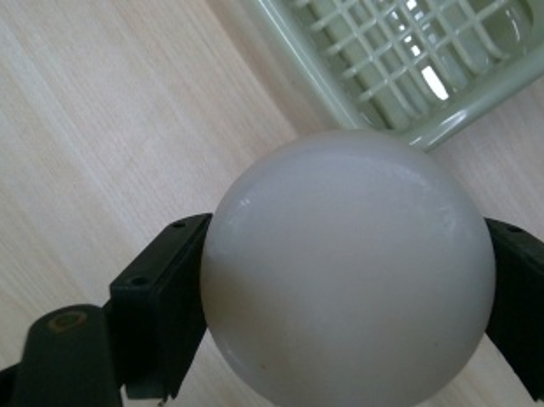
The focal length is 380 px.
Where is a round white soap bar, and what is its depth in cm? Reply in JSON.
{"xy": [347, 259], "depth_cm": 7.4}
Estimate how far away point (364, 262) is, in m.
0.074
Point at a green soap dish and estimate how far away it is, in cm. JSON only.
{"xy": [411, 65], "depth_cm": 14.3}
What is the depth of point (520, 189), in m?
0.151
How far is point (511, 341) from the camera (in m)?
0.079
